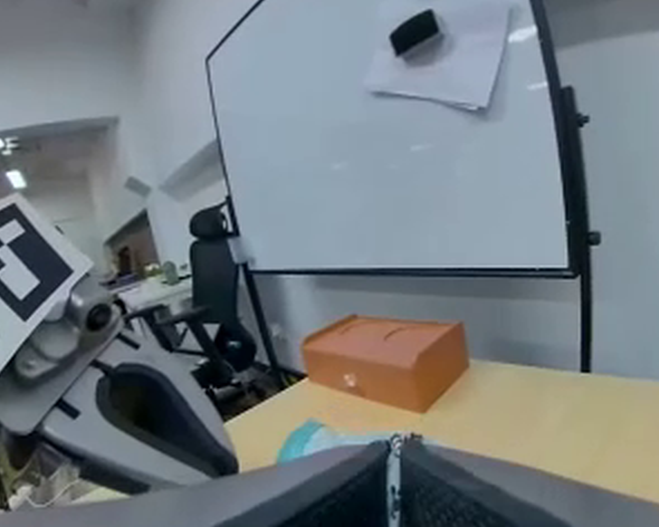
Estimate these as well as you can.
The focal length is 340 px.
closer one? point (503, 193) / point (400, 112)
=> point (503, 193)
closer one? point (392, 32) / point (92, 353)
=> point (92, 353)
closer one? point (148, 59) / point (153, 293)
=> point (153, 293)
Tell me if point (199, 280) is beyond 70cm from the camera.
=> Yes
What is the Euclidean distance between point (392, 32) and point (148, 59)? [centimeters]
=> 241.6
